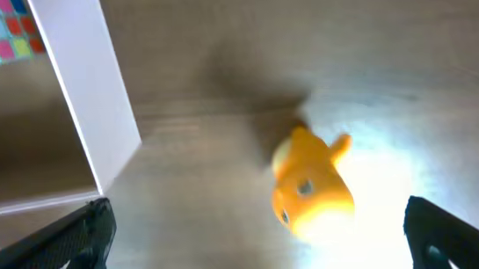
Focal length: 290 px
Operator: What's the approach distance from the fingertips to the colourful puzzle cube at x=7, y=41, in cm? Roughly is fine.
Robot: About 17 cm, forward only.
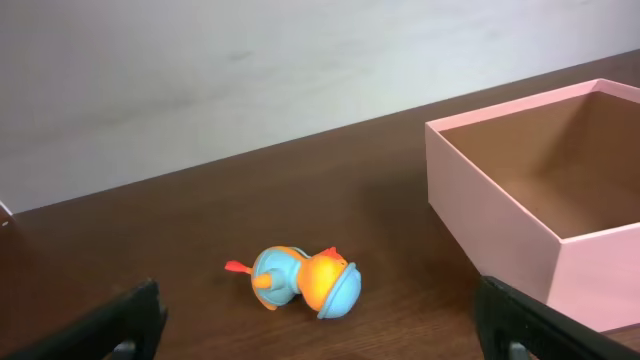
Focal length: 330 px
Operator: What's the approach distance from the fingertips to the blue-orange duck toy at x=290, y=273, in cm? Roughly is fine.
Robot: About 14 cm, forward only.
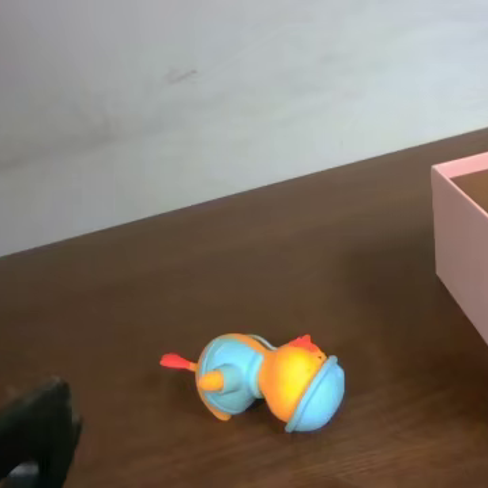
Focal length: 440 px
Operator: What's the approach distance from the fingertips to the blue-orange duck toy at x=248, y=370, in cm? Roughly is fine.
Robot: About 14 cm, forward only.
